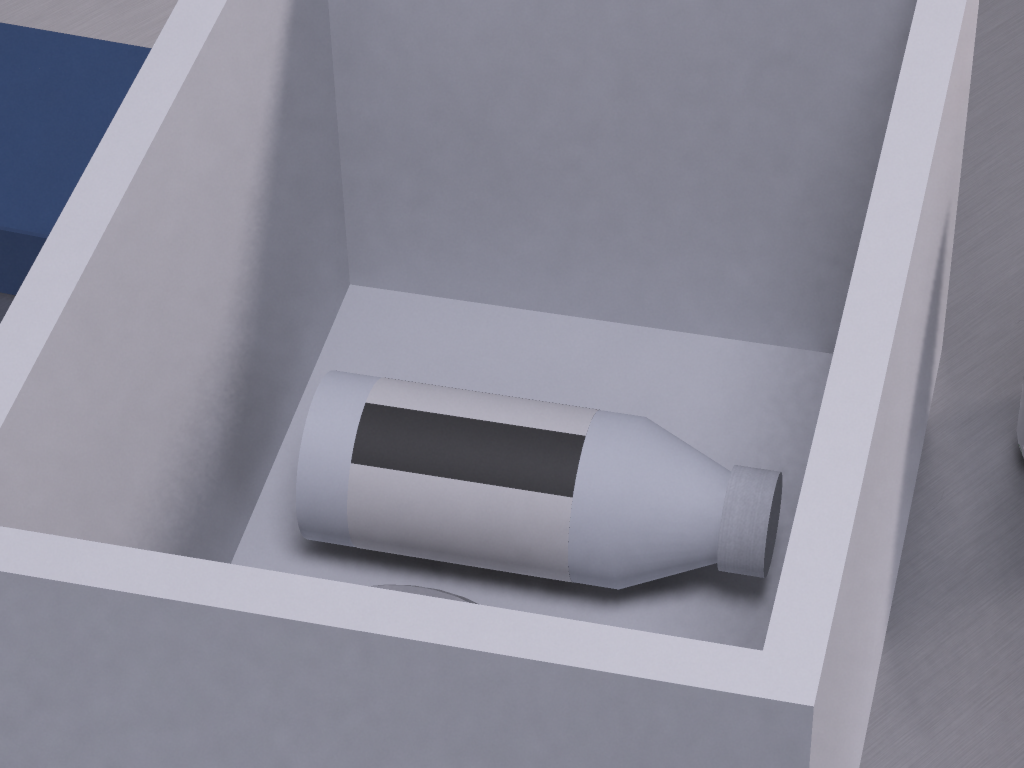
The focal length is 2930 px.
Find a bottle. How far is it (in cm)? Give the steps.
Pixel: (523, 486)
Edge pixels: (300, 452), (777, 525)
Size in pixels = √((777 - 300)² + (525 - 452)²) = 483 px
True size ≈ 13.4 cm
Depth = focal length · true size / size in pixels = 2930 · 13.4 / 483 = 81.3 cm
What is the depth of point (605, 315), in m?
0.92
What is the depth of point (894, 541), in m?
0.80
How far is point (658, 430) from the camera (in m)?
0.82
